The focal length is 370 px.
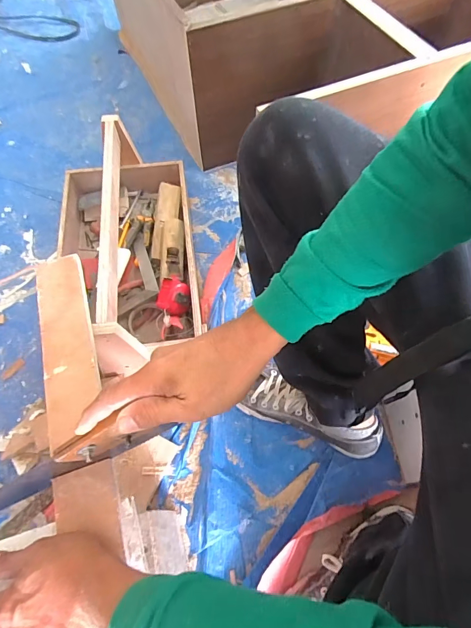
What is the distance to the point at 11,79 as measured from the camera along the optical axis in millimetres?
1148

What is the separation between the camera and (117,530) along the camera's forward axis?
0.39 metres

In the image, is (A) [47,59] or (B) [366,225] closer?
(B) [366,225]

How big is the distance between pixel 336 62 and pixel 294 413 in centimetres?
77.0

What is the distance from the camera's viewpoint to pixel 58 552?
345mm

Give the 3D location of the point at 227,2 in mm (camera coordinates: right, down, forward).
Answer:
(-28, -1106, 1319)

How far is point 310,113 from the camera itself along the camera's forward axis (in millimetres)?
396

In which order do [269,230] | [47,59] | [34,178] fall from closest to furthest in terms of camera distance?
1. [269,230]
2. [34,178]
3. [47,59]

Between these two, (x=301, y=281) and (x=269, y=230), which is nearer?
(x=301, y=281)

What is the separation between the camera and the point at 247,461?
0.63m

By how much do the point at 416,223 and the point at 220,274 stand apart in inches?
20.92

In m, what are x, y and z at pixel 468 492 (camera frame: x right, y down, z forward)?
(0.151, 0.115, 0.240)

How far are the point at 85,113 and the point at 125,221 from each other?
18.25 inches

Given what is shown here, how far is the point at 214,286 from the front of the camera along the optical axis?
0.77 meters

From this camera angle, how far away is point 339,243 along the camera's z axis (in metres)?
0.29

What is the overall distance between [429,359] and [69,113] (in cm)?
118.1

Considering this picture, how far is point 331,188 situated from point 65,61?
122.4 centimetres

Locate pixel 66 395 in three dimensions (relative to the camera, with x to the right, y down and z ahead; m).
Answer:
(-0.208, 0.101, 0.459)

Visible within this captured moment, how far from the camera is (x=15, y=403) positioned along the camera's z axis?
0.69 metres

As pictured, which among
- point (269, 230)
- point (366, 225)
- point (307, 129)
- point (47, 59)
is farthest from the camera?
point (47, 59)

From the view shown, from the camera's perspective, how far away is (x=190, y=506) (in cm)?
60.4

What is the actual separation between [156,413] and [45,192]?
0.84 meters
